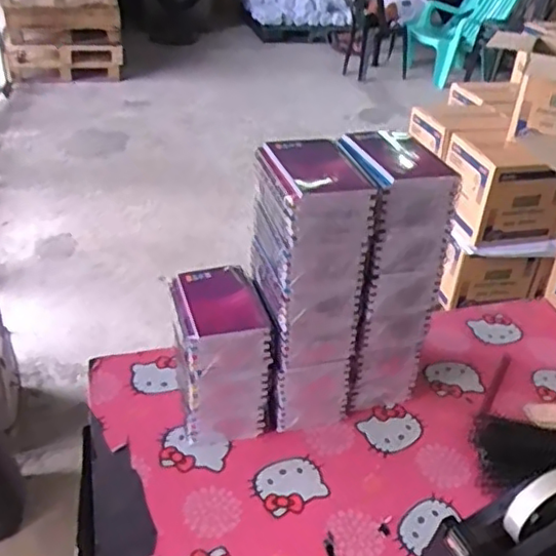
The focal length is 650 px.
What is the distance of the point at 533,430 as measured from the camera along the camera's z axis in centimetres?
80.2

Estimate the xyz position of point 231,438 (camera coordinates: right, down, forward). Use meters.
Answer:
(-0.058, 0.201, 0.822)

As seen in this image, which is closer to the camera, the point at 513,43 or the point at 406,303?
the point at 406,303

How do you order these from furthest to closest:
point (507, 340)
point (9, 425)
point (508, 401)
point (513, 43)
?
point (513, 43) → point (9, 425) → point (507, 340) → point (508, 401)

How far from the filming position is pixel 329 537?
0.706 meters

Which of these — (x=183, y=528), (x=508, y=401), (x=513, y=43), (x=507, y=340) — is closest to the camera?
(x=183, y=528)

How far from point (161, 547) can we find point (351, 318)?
318 mm

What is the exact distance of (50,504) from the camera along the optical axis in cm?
182.3

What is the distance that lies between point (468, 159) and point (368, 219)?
1.852 metres

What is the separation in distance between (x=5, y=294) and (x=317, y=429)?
2165 millimetres

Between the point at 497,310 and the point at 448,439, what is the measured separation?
1.112ft

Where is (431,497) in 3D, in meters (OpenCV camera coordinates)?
(0.179, 0.256, 0.756)

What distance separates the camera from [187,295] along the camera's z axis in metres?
0.783

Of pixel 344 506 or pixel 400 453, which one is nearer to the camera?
pixel 344 506

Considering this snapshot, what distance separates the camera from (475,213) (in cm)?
230.4

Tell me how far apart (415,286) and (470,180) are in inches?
66.97

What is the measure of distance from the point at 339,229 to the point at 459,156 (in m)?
1.867

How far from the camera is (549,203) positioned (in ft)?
7.562

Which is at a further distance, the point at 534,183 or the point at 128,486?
the point at 534,183

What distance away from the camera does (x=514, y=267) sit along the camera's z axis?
97.46 inches

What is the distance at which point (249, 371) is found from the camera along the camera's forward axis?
0.771 metres

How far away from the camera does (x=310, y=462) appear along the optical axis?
0.795 metres

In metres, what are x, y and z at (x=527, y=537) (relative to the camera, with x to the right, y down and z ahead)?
(0.242, 0.251, 0.622)
